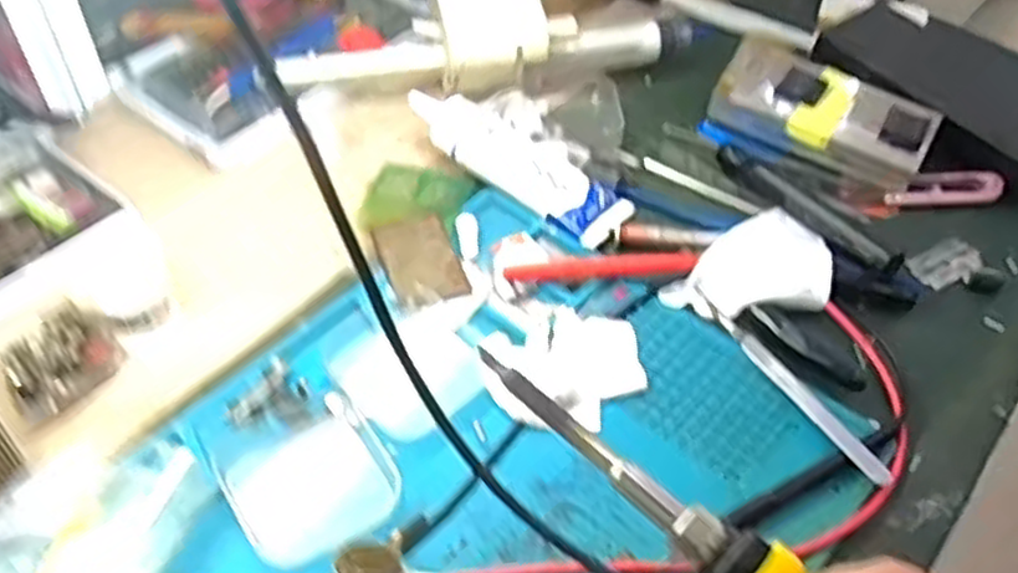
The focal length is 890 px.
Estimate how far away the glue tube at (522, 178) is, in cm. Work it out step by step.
Opposite edges: (412, 91), (619, 232)
Physical span ~ 13.7 cm
Span in the image = sqrt((619 - 412)**2 + (232 - 91)**2) = 250 px
Distance = focal length * physical span / span in the image = 890 * 13.7 / 250 = 48.8 cm
